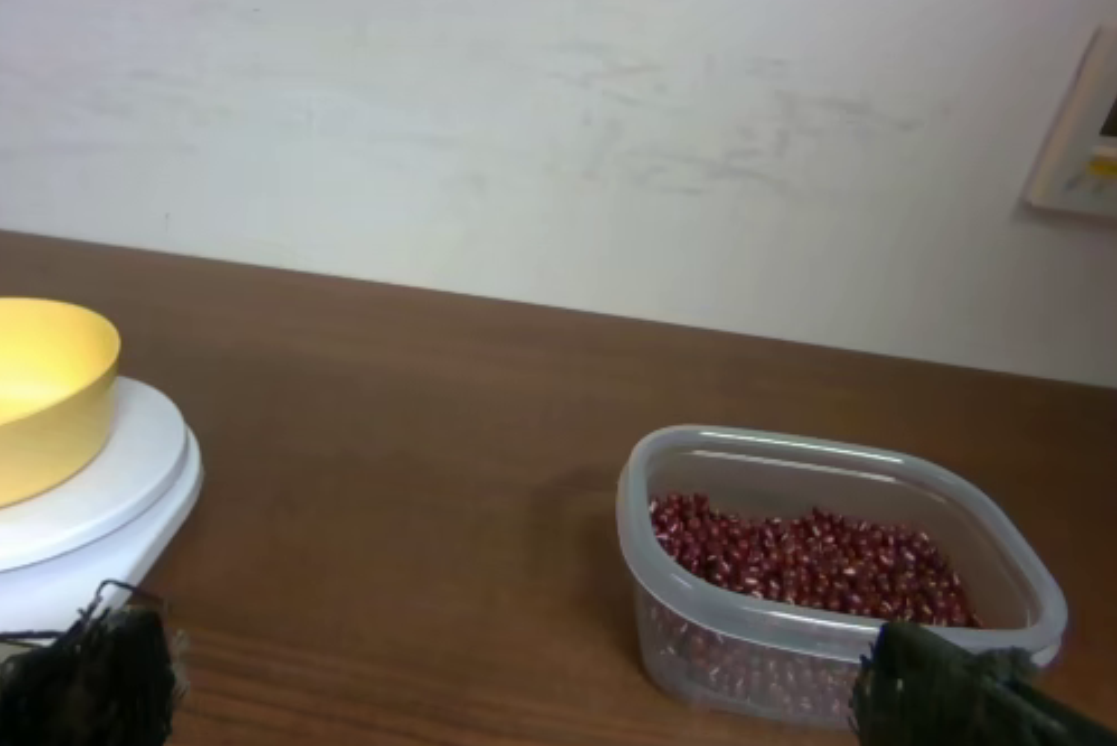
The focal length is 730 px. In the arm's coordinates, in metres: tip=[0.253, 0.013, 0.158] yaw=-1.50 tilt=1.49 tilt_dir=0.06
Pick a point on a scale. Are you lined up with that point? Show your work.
Scale: pixel (108, 487)
Going straight down, the gripper lands: below the picture
Gap right in the picture ≈ -0.168 m
Gap up in the picture ≈ 0.181 m
Picture right, in the arm's axes = (cos(yaw), sin(yaw)) = (cos(-1.50), sin(-1.50)) = (0.071, -0.997)
Picture up, in the arm's axes = (-sin(yaw), cos(yaw)) = (0.997, 0.071)
Move = gap right × picture right + gap up × picture up = -0.168 × (0.071, -0.997) + 0.181 × (0.997, 0.071) = (0.169, 0.180) m
Goal = tip + move = (0.253, 0.013) + (0.169, 0.180) = (0.422, 0.193) m
Length of the move = √(0.169² + 0.180²) = 0.247 m
Lined up (within 0.02 m)? 0.247 ≥ 0.02, so no
